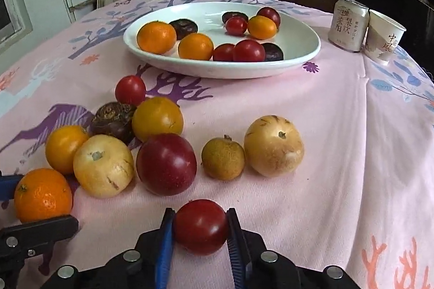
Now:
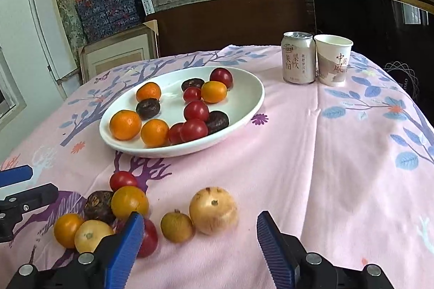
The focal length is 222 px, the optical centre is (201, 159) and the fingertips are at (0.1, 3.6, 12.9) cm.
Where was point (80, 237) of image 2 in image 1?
[83, 156]
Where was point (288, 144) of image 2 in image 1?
[341, 99]
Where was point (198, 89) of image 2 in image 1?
[244, 21]
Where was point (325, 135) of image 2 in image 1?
[376, 103]
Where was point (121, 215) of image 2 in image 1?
[144, 133]
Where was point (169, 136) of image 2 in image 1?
[214, 55]
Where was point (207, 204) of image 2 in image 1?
[274, 134]
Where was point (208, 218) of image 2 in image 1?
[275, 152]
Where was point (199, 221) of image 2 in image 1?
[259, 154]
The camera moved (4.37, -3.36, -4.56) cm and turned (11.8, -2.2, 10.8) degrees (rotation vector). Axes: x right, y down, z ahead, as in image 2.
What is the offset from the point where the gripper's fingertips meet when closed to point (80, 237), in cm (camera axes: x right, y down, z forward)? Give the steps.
Match in image 1: (83, 156)
Lens distortion: too large to triangulate
Estimated depth ~ 17.1 cm
Right of the camera ~ -11.0 cm
Down from the camera ~ 7.1 cm
From the fingertips = (right, down, depth) - fingertips = (-11.0, 7.1, 17.1) - (0.1, 3.6, 12.9) = (-11.1, 3.5, 4.2) cm
Would closing now pinch that exact spot? no
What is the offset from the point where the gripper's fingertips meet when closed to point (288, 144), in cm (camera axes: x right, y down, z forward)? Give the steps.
Match in image 1: (341, 99)
Lens distortion: too large to triangulate
Estimated depth ~ 24.7 cm
Right of the camera ~ 10.3 cm
Down from the camera ~ -1.7 cm
From the fingertips = (right, down, depth) - fingertips = (10.3, -1.7, 24.7) - (0.1, 3.6, 12.9) = (10.2, -5.3, 11.8) cm
Would closing now pinch that exact spot? no
